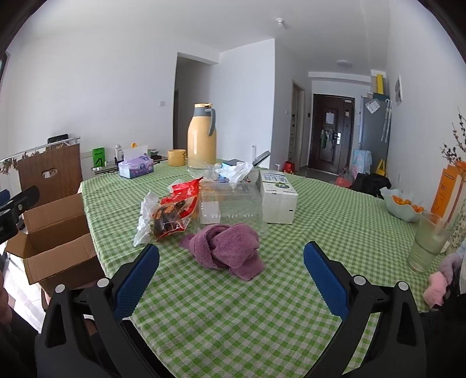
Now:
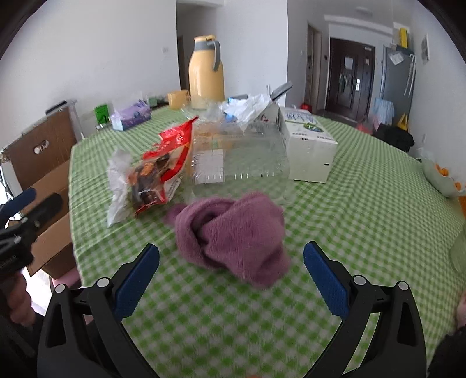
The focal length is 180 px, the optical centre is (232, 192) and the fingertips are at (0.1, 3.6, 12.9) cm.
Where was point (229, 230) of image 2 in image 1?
[228, 238]
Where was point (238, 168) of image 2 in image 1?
[229, 213]
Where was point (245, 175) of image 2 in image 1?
[234, 216]
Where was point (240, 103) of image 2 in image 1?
[231, 169]
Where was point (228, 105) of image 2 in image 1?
[222, 169]
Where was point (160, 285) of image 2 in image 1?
[180, 280]
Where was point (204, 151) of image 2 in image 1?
[205, 202]
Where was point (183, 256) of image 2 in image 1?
[197, 262]
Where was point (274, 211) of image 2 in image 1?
[252, 232]
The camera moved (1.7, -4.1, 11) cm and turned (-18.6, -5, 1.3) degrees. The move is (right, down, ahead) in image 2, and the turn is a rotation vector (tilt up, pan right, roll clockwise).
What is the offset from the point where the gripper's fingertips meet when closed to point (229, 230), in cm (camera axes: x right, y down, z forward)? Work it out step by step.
Match in image 1: (228, 238)
Lens distortion: small
Without the rotation = (228, 238) rotated by (18.6, 5, -1.3) degrees = (244, 178)
Shift in y = 178 - 230 = -52 px
Pixels from centre = 178 - 192 = -14 px
Depth = (focal length * move down - pixels from centre * move ahead) / shift = (180 * (-4.1) - (-14) * 11) / (-52) = (-738 - (-154)) / (-52) = -584 / (-52) = 11.2 cm
Right of the camera = (x - centre x) * depth / focal length = (229 - 232) * 11.2 / 180 = -0.2 cm
Down from the camera = (y - centre y) * depth / focal length = (230 - 192) * 11.2 / 180 = 2.4 cm
Offset = (right, down, depth) - fingertips = (-0.2, 2.4, 11.2) - (0.1, 3.6, 12.9) = (-0.3, -1.2, -1.7) cm
Would closing now pinch that exact spot? maybe
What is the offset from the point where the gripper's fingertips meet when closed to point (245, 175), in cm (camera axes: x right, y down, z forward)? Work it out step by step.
Match in image 1: (234, 216)
Lens distortion: small
Without the rotation = (234, 216) rotated by (18.6, 5, -1.3) degrees = (250, 157)
Shift in y = 157 - 175 = -18 px
Pixels from centre = 157 - 192 = -35 px
Depth = (focal length * move down - pixels from centre * move ahead) / shift = (180 * (-4.1) - (-35) * 11) / (-18) = (-738 - (-385)) / (-18) = -353 / (-18) = 19.6 cm
Right of the camera = (x - centre x) * depth / focal length = (245 - 232) * 19.6 / 180 = 1.4 cm
Down from the camera = (y - centre y) * depth / focal length = (175 - 192) * 19.6 / 180 = -1.9 cm
Offset = (right, down, depth) - fingertips = (1.4, -1.9, 19.6) - (0.1, 3.6, 12.9) = (1.3, -5.5, 6.7) cm
Would closing now pinch that exact spot? no
